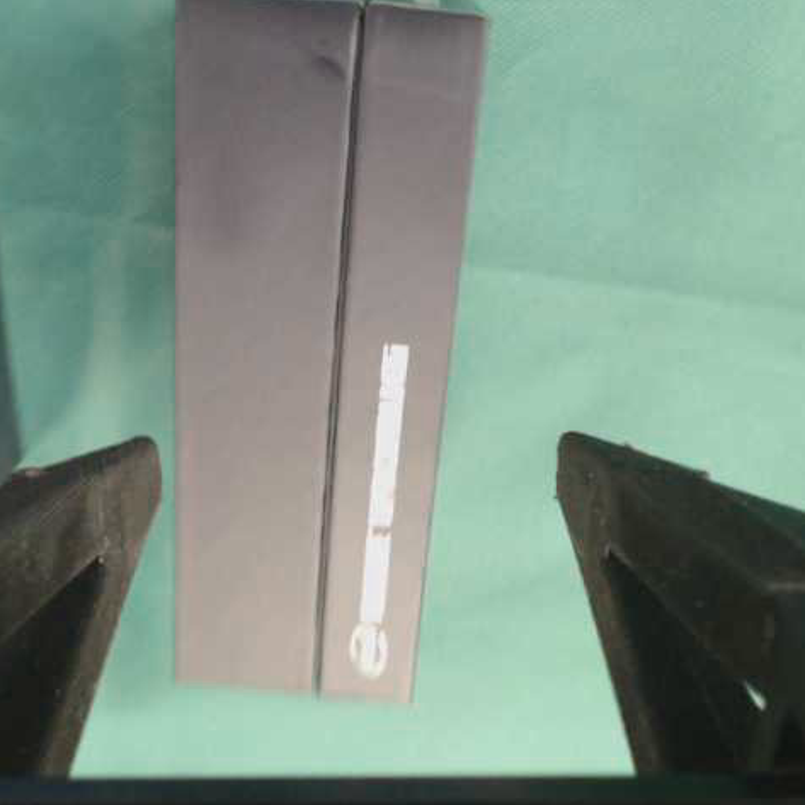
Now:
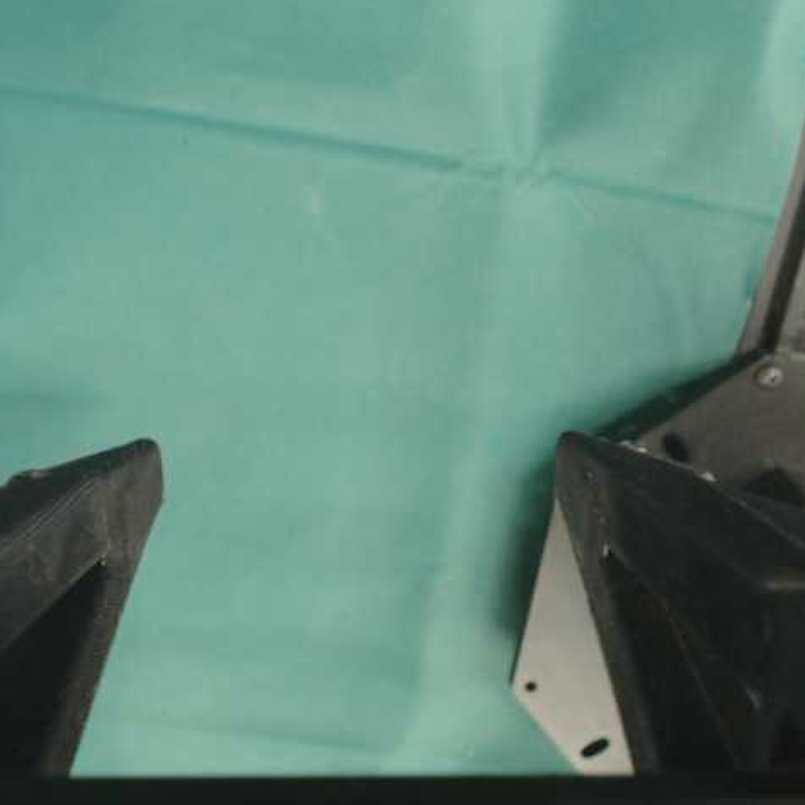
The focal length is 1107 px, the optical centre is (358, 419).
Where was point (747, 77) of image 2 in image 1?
out of view
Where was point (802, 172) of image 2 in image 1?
out of view
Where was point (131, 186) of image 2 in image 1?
out of view
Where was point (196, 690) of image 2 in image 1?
out of view
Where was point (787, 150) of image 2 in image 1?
out of view
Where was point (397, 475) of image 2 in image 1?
out of view
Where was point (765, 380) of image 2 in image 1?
out of view
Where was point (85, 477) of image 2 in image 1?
on the gripper
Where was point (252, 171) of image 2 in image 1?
out of view
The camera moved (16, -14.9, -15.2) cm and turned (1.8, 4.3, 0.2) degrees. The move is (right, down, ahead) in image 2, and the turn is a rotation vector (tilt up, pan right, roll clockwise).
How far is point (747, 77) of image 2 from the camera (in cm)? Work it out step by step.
In image 1: out of view, so can't triangulate
Depth ≈ 36.5 cm
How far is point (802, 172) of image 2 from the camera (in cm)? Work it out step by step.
In image 1: out of view, so can't triangulate
Depth ≈ 37.5 cm
